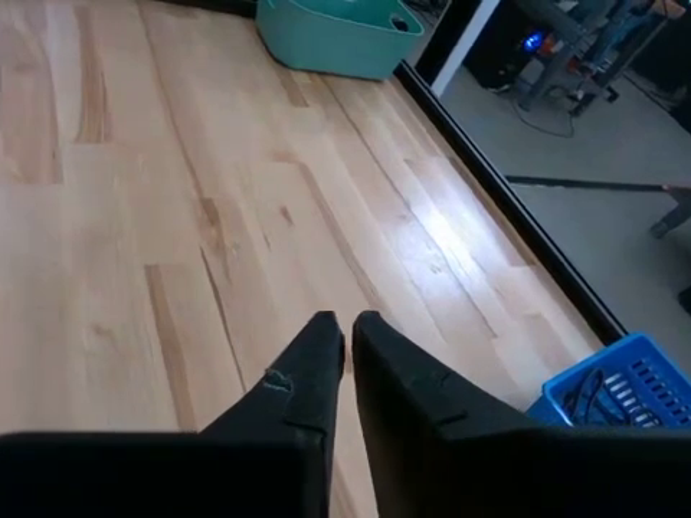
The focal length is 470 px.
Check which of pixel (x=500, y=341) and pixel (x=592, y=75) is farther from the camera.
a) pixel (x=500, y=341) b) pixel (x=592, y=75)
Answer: b
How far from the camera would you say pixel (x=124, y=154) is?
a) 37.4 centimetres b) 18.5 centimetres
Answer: a
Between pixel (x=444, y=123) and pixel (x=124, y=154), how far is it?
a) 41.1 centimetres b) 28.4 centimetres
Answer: a
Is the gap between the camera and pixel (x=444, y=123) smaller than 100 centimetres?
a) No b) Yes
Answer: b
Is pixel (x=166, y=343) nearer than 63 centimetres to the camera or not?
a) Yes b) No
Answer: a
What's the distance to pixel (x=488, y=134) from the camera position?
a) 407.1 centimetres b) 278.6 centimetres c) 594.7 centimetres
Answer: b
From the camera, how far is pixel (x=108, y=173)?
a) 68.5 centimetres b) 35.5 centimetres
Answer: b
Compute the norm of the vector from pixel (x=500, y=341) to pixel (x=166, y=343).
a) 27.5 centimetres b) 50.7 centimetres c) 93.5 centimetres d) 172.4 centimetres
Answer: a
